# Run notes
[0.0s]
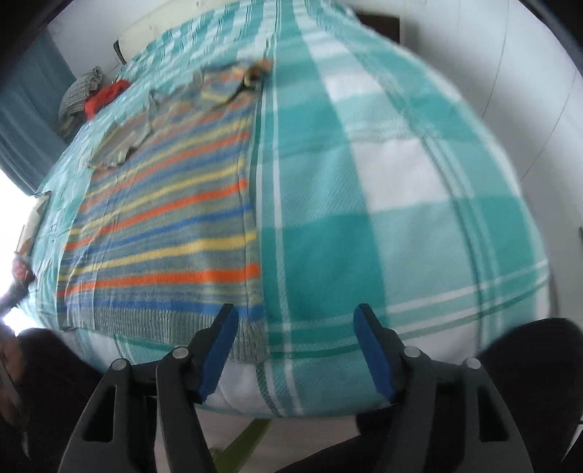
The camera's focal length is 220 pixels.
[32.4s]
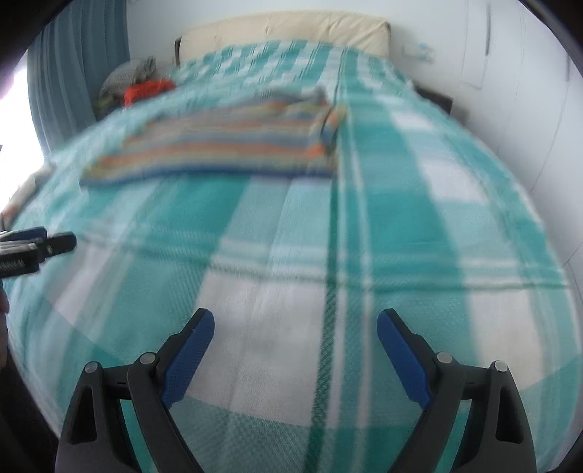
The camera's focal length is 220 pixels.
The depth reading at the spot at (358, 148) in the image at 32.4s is 0.235 m.
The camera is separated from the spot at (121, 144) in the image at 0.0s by 0.332 m.
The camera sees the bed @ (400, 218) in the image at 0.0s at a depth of 0.162 m.
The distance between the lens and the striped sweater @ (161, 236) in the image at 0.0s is 0.196 m.
